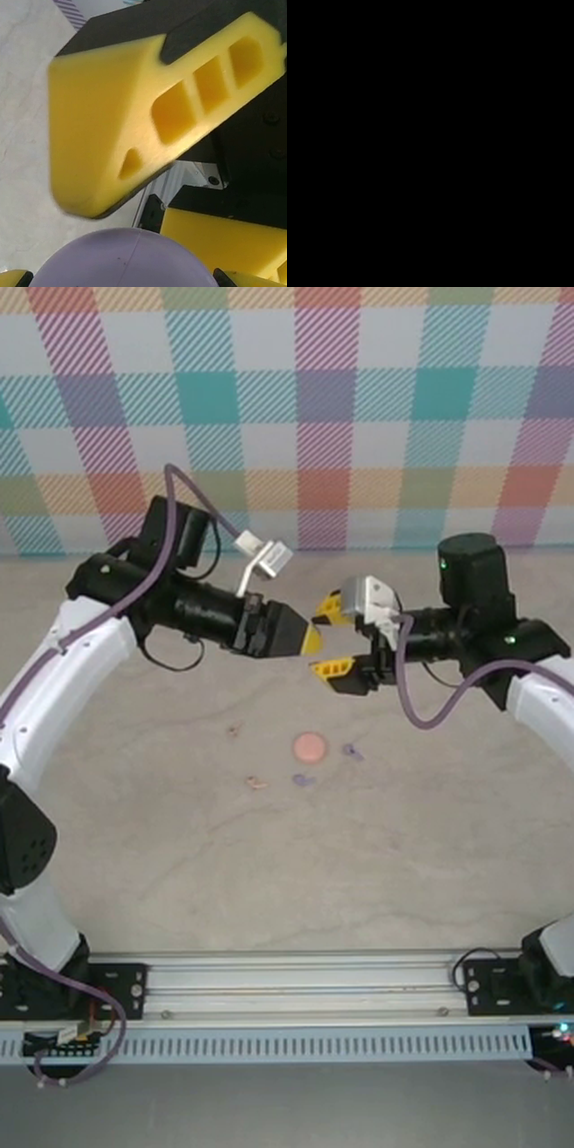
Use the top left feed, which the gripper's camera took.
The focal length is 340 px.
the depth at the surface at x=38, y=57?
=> approximately 53.8 centimetres
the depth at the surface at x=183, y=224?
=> approximately 14.0 centimetres
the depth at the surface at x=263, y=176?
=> approximately 14.4 centimetres
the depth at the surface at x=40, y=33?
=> approximately 55.9 centimetres
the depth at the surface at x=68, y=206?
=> approximately 7.3 centimetres
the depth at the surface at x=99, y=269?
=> approximately 6.9 centimetres
